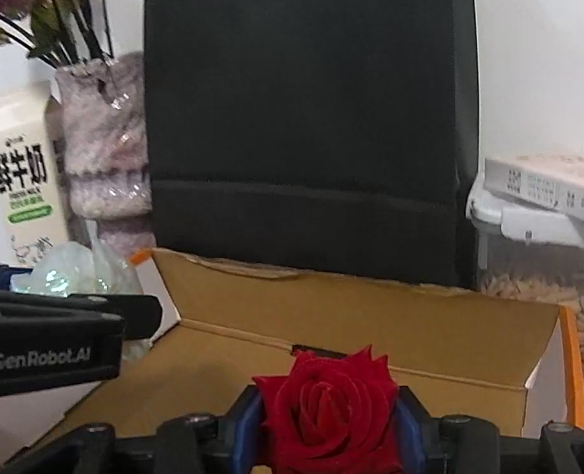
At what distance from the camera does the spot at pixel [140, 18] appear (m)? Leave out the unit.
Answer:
0.474
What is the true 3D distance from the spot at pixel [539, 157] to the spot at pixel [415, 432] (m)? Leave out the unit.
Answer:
0.268
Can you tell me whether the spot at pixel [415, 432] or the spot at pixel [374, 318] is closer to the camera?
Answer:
spot at pixel [415, 432]
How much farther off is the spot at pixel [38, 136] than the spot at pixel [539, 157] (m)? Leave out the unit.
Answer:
0.101
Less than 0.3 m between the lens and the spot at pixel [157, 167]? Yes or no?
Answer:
No
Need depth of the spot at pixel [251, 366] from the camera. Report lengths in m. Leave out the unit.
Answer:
0.340
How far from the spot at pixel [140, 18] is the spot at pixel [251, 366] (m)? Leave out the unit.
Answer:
0.393
